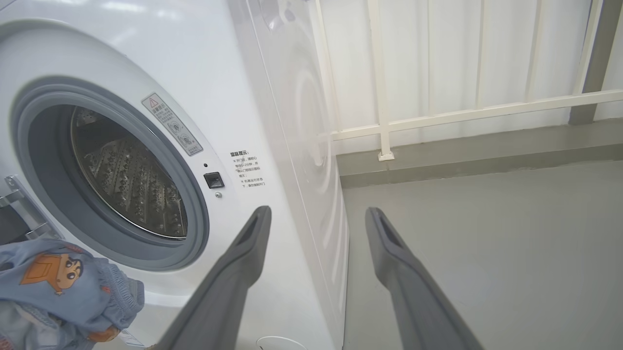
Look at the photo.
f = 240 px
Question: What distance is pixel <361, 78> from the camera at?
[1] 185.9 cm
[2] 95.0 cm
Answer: [2]

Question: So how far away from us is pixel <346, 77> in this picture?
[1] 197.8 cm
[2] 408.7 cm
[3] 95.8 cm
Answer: [3]

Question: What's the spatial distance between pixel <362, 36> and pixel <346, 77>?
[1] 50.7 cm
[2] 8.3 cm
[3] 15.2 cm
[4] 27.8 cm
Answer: [3]

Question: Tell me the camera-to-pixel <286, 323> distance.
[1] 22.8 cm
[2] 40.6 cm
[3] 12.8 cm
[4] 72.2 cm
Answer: [2]

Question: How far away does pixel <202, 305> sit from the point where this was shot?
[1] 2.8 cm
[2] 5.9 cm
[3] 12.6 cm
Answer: [2]

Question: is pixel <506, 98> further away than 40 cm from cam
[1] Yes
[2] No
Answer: [1]

